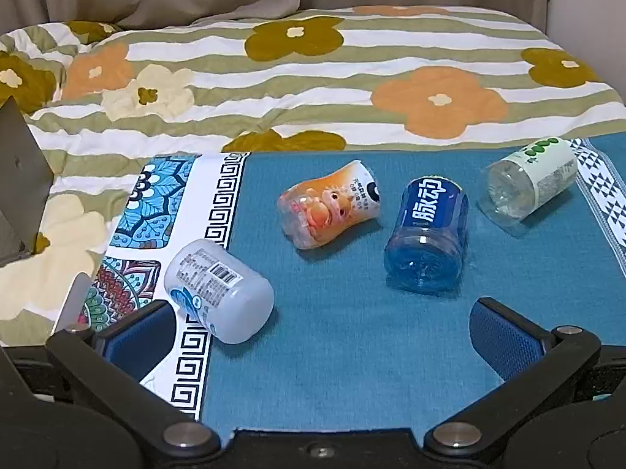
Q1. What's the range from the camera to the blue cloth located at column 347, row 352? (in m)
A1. 0.348 m

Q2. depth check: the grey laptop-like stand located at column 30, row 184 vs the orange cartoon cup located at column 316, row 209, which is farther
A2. the grey laptop-like stand

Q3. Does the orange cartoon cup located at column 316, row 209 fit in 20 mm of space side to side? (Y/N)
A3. N

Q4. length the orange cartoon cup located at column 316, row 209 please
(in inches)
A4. 3.6 in

